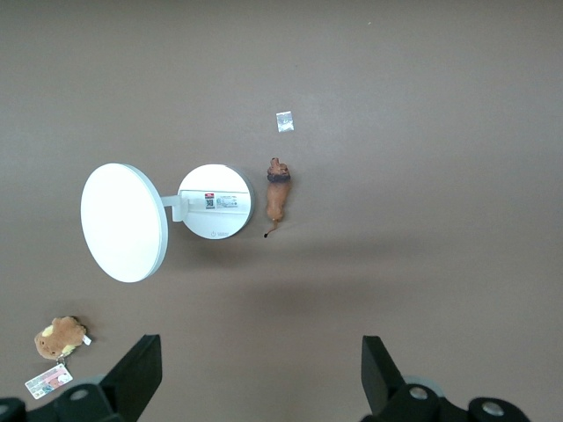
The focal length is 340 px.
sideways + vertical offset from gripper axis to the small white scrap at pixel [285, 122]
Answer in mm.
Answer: 11 mm right; 174 mm up
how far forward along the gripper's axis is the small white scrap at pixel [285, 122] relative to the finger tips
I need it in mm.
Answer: 391 mm
